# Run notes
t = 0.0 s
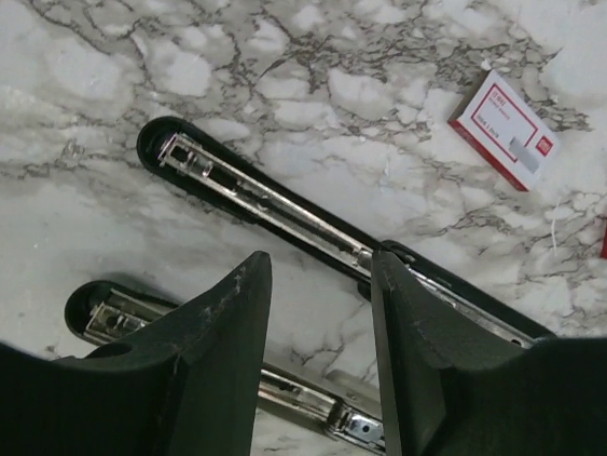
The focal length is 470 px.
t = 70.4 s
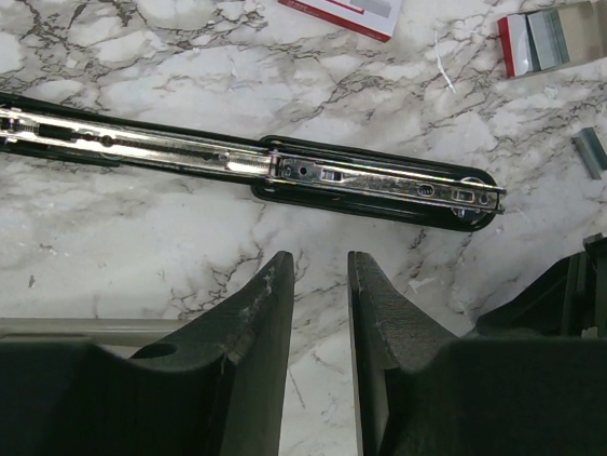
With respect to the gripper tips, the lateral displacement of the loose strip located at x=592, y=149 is 18 centimeters right.
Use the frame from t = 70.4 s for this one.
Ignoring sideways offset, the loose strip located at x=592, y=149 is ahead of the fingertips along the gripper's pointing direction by 16 centimeters.
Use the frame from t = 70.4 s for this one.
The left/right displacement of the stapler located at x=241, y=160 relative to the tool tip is 5 centimeters left.
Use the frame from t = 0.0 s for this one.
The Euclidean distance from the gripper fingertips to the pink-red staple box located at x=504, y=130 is 17 centimeters.
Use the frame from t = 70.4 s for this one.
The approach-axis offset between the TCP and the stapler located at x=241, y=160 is 9 centimeters.
